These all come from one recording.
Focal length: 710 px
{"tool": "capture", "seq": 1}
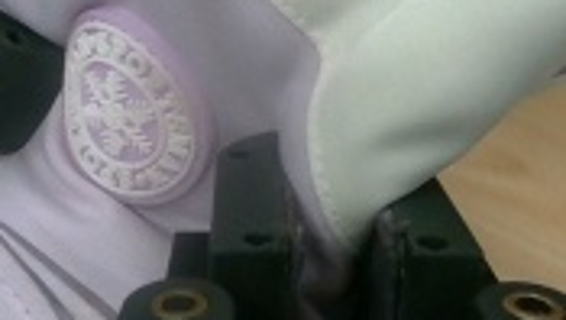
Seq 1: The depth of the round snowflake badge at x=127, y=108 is 100 mm.
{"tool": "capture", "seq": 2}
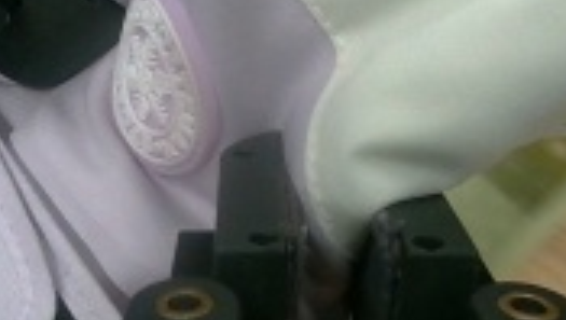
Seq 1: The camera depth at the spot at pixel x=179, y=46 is 96 mm.
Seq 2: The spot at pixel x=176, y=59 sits 100 mm from the camera.
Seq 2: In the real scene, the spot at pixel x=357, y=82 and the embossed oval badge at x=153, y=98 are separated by 31 mm, point to point.
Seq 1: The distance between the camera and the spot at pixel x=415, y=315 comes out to 81 mm.
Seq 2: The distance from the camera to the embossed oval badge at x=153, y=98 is 105 mm.
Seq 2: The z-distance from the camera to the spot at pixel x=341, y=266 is 97 mm.
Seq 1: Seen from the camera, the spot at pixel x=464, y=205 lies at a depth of 247 mm.
